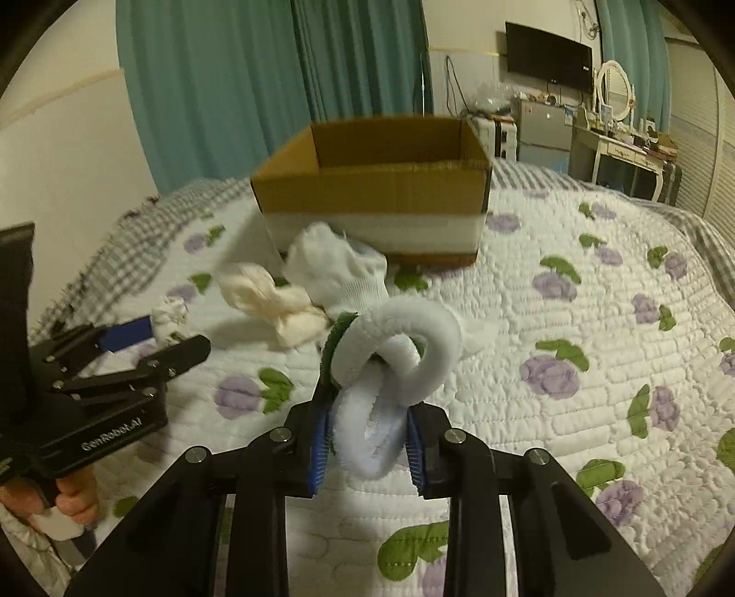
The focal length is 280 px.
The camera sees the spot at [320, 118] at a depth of 174.5 cm.
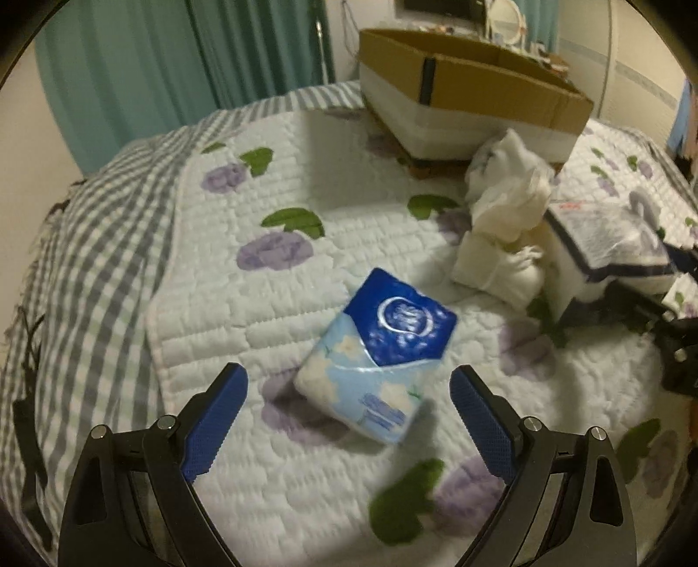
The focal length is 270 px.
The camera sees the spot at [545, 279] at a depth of 13.8 cm.
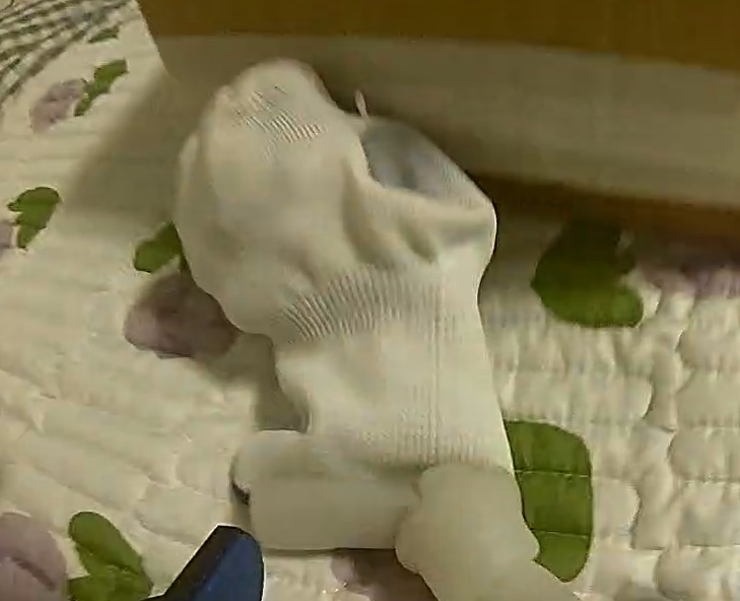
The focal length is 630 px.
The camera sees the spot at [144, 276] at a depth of 21.9 cm.
